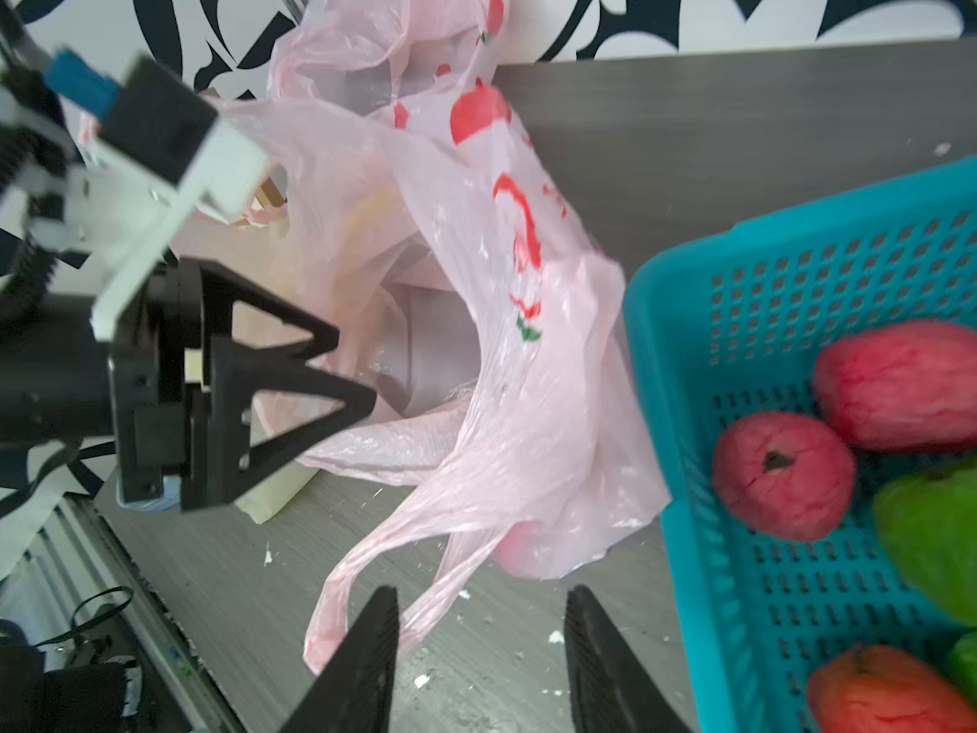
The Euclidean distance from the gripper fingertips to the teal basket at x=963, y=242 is 273 mm.
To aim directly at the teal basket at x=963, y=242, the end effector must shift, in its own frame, up.
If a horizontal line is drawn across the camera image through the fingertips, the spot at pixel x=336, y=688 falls below it.
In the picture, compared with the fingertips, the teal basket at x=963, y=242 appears higher.
